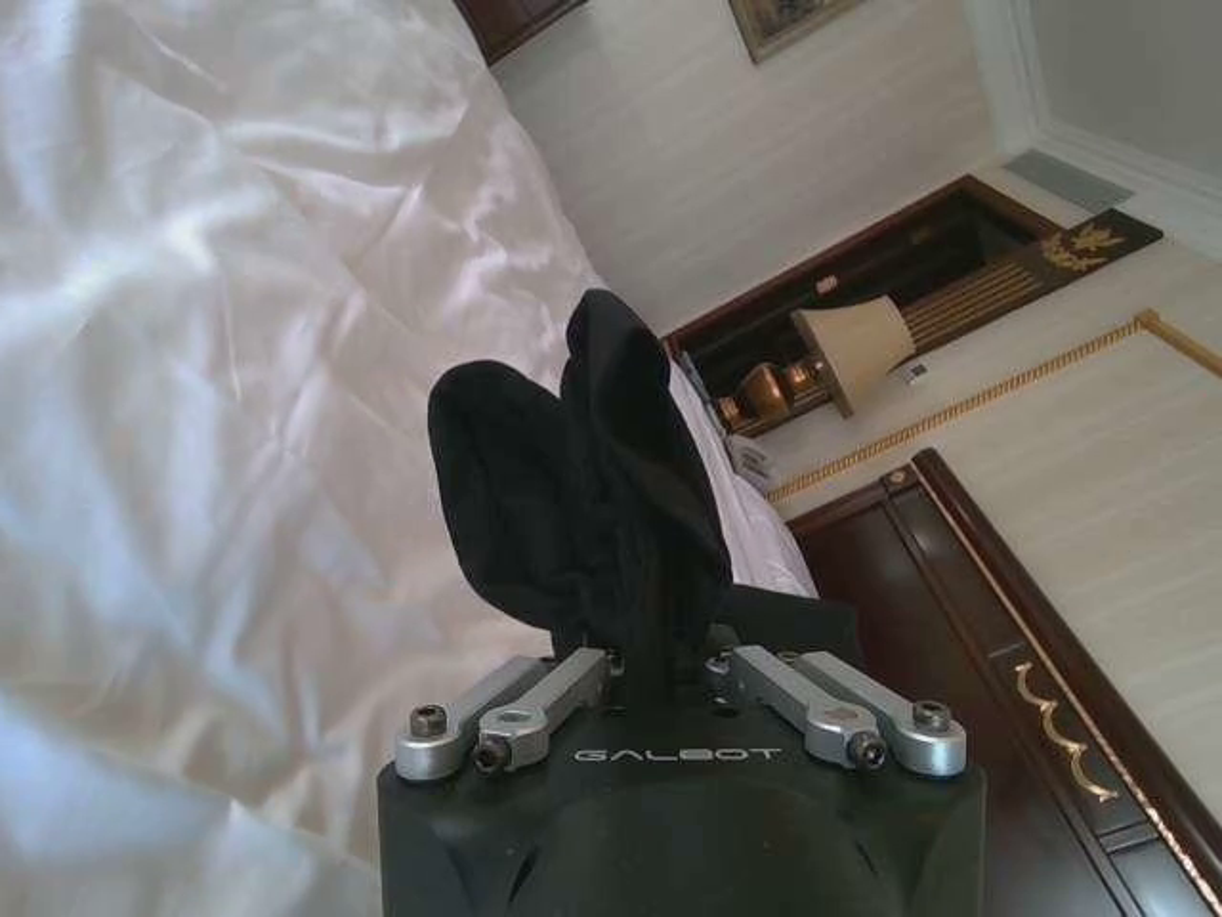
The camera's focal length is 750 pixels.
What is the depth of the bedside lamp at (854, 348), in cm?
251.6
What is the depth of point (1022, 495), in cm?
215.9
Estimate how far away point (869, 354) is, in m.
2.542
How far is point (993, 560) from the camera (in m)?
2.002
